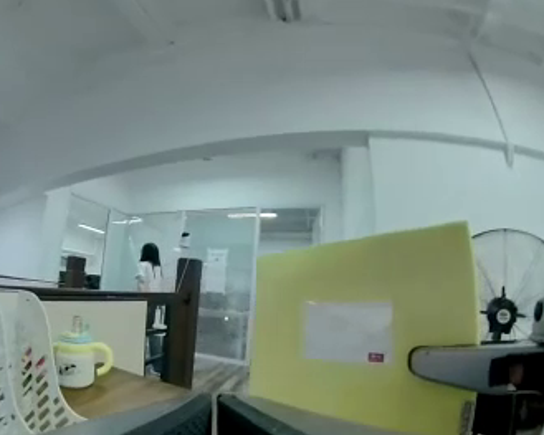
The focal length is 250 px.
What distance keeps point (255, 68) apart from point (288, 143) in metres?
0.775

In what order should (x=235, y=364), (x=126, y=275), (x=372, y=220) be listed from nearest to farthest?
(x=372, y=220)
(x=235, y=364)
(x=126, y=275)

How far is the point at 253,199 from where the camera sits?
3.942 metres

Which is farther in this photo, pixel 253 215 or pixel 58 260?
pixel 253 215

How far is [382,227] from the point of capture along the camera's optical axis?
1.525 m

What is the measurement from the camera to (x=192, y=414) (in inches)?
2.72

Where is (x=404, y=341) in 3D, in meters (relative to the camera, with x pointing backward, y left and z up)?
(-0.190, -0.116, -0.097)

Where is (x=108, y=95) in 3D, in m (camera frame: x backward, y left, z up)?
(-2.347, 1.697, 1.462)

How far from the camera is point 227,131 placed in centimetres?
192.8

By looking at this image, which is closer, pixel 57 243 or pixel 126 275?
pixel 57 243

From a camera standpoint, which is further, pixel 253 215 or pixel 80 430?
pixel 253 215

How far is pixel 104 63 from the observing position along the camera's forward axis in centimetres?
244.3

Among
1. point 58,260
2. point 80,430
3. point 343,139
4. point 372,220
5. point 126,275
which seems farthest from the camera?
point 126,275

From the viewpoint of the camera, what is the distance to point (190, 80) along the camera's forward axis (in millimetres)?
2180

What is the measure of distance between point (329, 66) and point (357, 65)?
0.218 m

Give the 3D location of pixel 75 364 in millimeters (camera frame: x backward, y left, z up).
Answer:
(-471, 543, -399)

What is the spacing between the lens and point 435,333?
18.0 centimetres

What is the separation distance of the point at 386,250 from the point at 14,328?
53.1 centimetres

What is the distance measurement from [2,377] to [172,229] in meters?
4.019

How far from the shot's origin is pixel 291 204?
3876mm

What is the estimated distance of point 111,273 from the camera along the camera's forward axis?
3.500 metres

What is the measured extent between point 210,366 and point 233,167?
3.075 m

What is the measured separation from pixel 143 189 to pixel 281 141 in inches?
128.65
